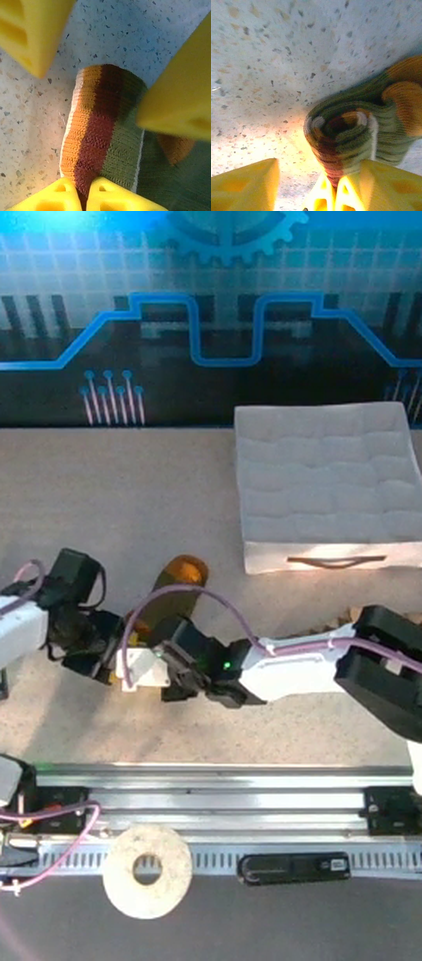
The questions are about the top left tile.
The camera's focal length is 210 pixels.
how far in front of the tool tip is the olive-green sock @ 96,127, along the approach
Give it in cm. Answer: 1.3 centimetres
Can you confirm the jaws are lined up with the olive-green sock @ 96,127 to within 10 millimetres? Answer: no
